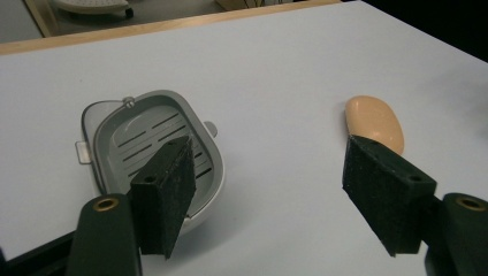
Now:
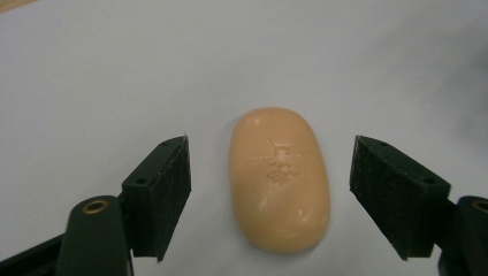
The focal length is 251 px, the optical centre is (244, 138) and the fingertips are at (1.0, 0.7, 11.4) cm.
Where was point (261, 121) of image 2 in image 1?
[361, 102]
